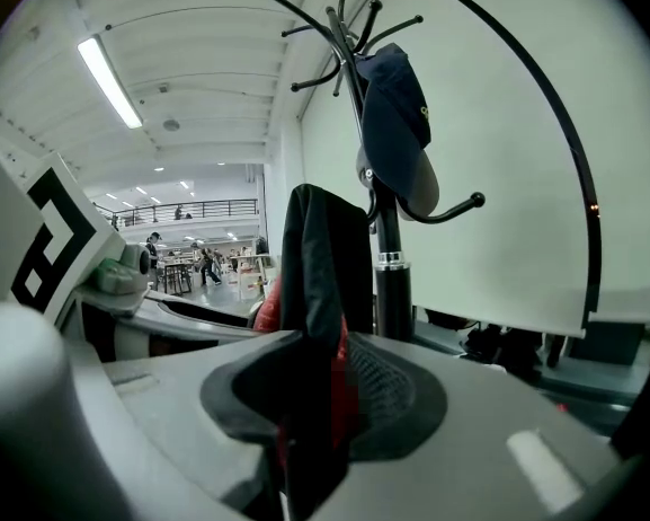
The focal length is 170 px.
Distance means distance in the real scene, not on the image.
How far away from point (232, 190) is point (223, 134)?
2.68m

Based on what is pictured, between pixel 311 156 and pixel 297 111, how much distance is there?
743 mm

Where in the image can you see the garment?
(322,277)

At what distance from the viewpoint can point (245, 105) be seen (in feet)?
5.05

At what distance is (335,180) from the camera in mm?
1107

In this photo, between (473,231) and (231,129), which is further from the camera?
(231,129)

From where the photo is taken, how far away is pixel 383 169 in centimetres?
16.1

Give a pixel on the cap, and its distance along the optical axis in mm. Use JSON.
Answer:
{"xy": [395, 120], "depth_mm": 143}

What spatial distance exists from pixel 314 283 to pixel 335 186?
1.14 meters

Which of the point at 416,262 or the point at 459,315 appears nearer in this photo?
the point at 459,315

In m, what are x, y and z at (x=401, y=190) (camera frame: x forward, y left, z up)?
(0.176, -0.089, 0.080)

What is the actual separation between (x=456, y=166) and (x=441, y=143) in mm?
100

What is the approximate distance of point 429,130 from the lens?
0.15 m

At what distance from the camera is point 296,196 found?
0.12 metres

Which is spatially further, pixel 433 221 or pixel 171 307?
pixel 433 221

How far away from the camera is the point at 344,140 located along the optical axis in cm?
92.8

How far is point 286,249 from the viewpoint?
115 millimetres

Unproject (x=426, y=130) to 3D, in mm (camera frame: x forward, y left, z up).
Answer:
(150, -121, 151)

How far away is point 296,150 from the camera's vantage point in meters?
1.63
